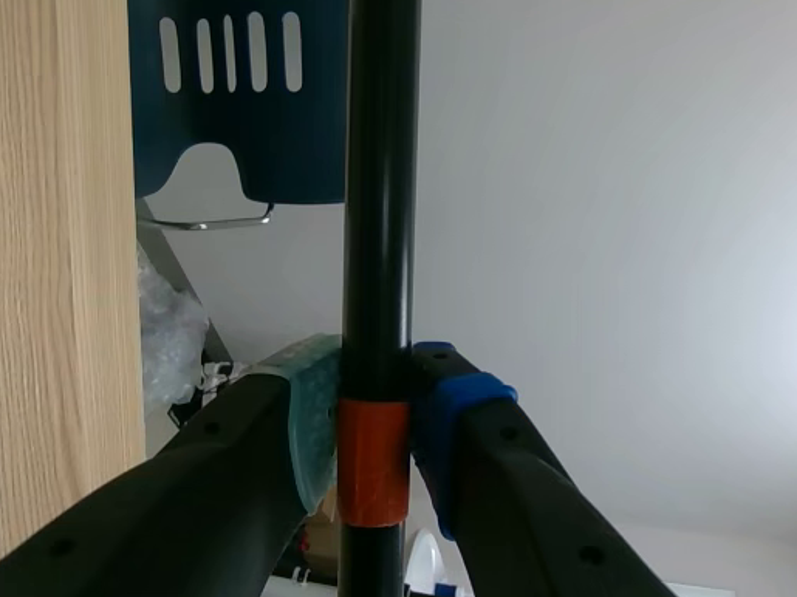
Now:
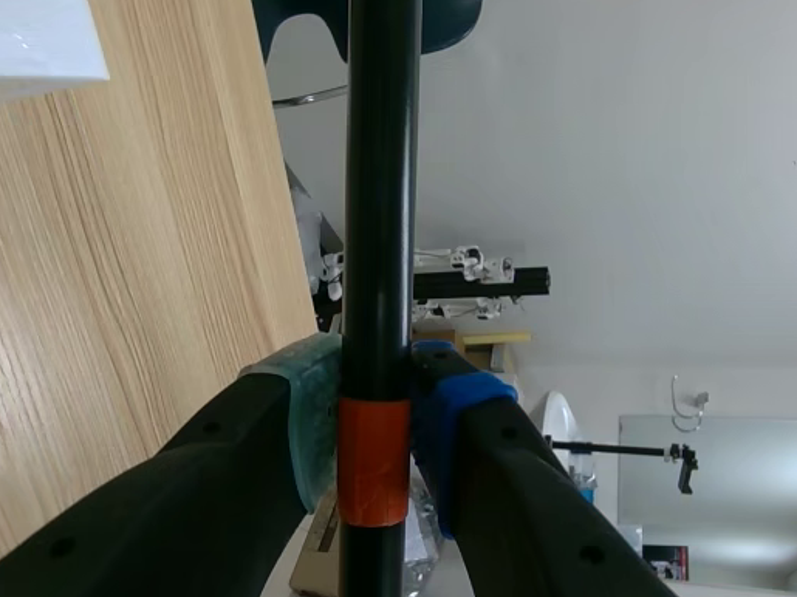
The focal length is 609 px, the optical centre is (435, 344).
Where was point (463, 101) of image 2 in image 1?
hidden
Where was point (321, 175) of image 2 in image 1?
[214, 285]
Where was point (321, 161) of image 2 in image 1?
[215, 272]
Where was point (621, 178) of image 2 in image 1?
[505, 335]
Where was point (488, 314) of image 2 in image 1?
hidden
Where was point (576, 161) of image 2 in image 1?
[465, 313]
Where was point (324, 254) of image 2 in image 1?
[205, 362]
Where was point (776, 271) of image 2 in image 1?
[639, 437]
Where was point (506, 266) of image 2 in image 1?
hidden
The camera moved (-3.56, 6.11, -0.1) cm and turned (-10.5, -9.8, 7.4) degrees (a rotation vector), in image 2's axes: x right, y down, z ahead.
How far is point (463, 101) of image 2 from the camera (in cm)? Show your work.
In image 1: hidden, so can't triangulate
Depth: about 134.1 cm
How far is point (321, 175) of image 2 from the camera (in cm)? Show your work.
In image 1: (214, 285)
Lens distortion: small
With the camera's turn undone = (214, 285) rotated by (10.5, 9.8, -7.4) degrees = (308, 197)
Parallax in y = 197 - 175 = 22 px
Pixels from centre = 197 - 344 = -147 px
Depth = (focal length * move down - pixels from centre * move ahead) / parallax = (609 * 6.11 - (-147) * (-0.1)) / 22 = (3720.99 - 14.7) / 22 = 3706.29 / 22 = 168.5 cm
